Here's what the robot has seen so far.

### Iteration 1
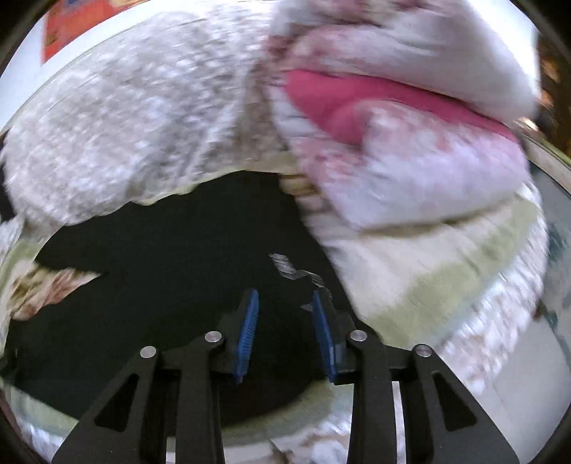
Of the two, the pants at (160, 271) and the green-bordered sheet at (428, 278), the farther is the pants.

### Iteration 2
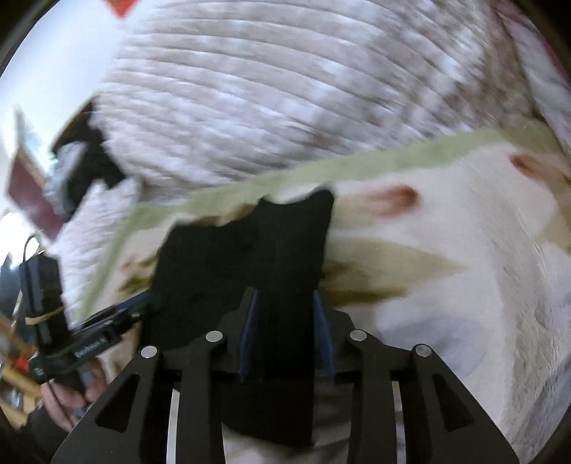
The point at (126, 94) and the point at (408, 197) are 61.9 cm apart.
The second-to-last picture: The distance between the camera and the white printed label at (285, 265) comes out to 22.7 cm.
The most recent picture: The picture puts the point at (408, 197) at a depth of 19.2 cm.
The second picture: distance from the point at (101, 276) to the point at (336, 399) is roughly 51.7 cm
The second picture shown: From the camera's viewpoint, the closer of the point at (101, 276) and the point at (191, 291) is the point at (191, 291).
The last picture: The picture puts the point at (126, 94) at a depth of 34.3 cm.
